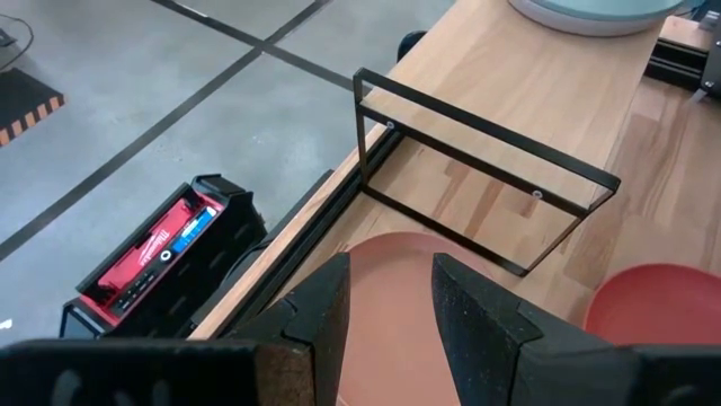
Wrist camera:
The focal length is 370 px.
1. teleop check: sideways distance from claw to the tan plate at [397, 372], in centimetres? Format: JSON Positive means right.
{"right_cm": 2.1}
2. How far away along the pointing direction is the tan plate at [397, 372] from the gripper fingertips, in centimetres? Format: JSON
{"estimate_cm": 16.8}
